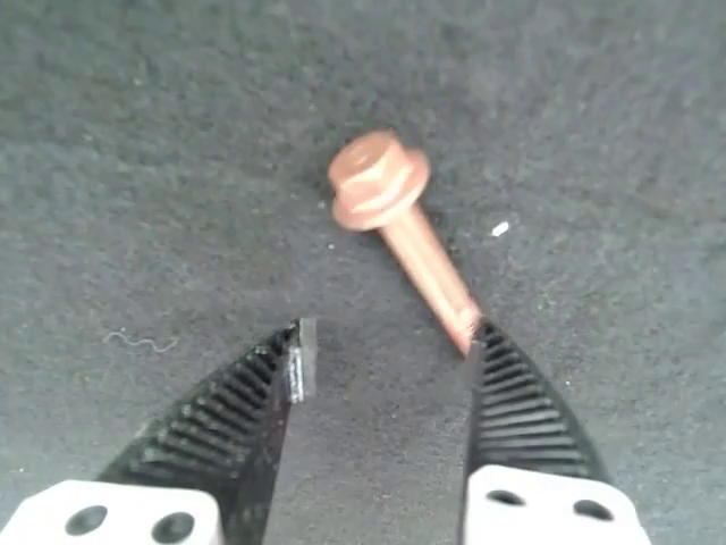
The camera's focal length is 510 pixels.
When pixel (563, 139) and pixel (238, 233) are compared by distance to the camera, the closer is pixel (563, 139).
The z-distance from the camera to pixel (192, 492) is seventy-seven millimetres.
From the viewpoint of this photo, pixel (530, 161) is one hundred millimetres away.
From pixel (563, 139) to pixel (579, 266) it is thirty millimetres.
Measured in 3D, the distance from pixel (238, 233) to pixel (634, 290) is eighty-nine millimetres.
Pixel (389, 419) has a depth from the camera of one hundred fifty millimetres.
Pixel (579, 266) appears at a camera distance of one hundred eleven millimetres.
The camera sees pixel (634, 290) at a depth of one hundred thirteen millimetres.
